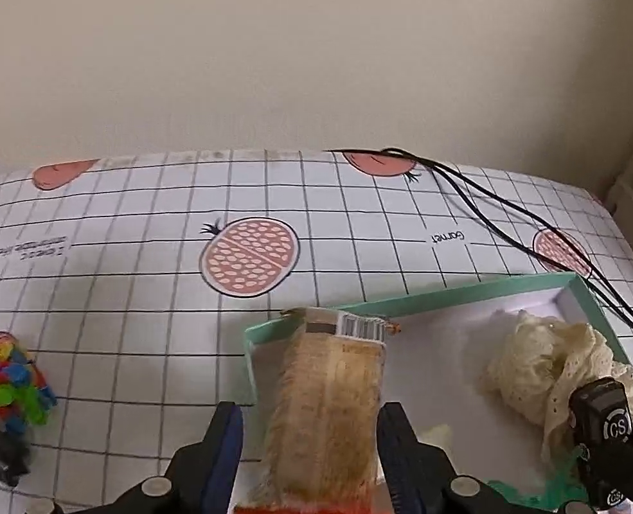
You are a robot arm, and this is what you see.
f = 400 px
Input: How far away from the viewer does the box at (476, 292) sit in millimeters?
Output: 222
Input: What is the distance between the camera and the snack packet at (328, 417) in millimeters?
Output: 131
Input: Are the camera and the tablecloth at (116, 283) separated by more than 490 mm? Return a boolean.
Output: False
